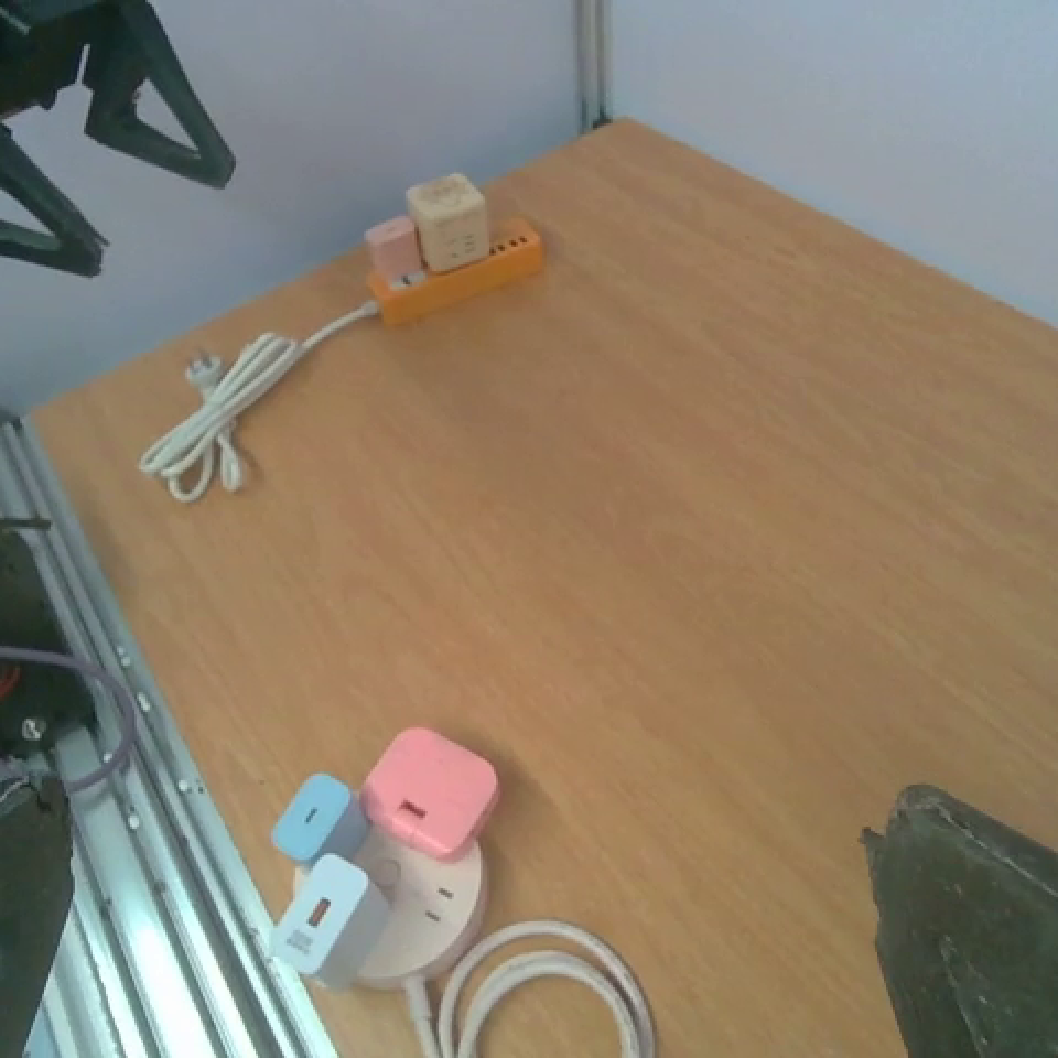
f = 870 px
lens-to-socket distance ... 43.5 cm
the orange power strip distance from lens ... 76.3 cm
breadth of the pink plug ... 6.5 cm
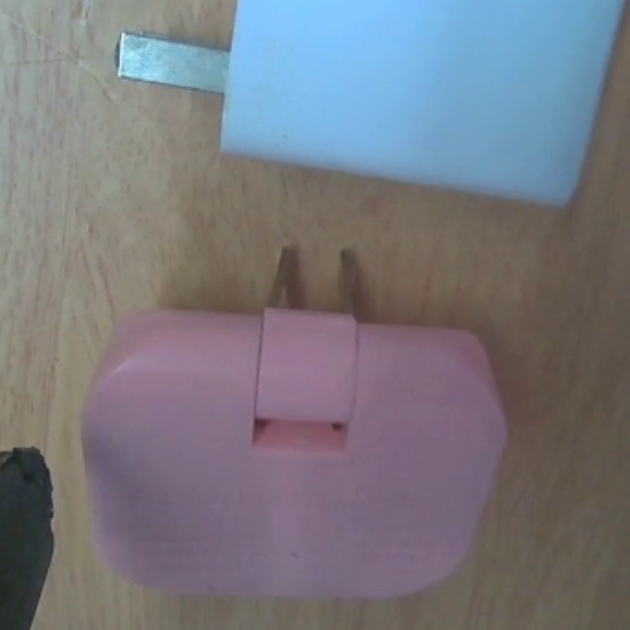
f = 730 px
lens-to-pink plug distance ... 11.2 cm
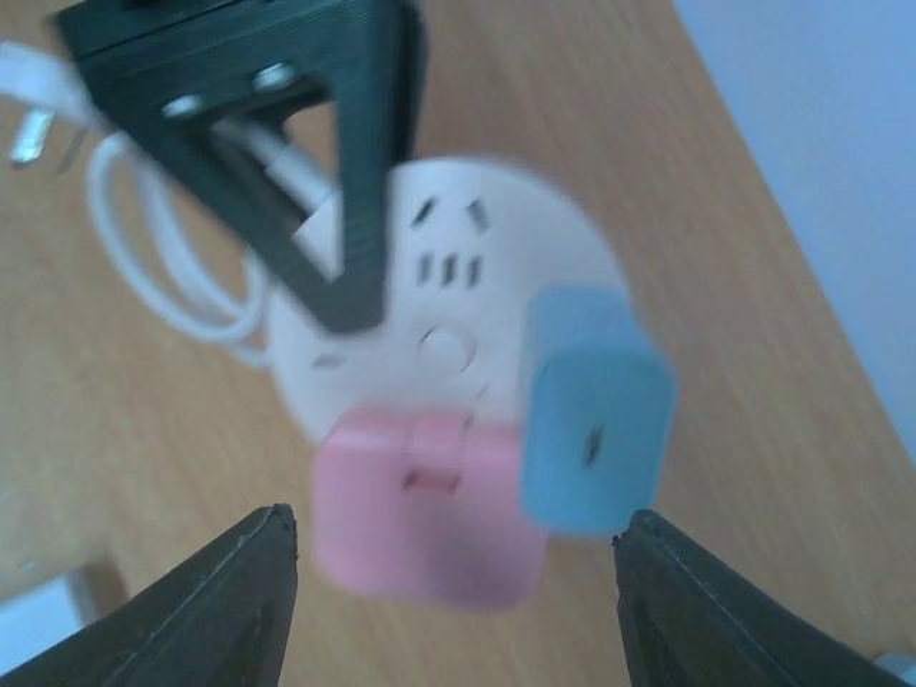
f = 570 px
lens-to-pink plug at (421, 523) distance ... 14.3 cm
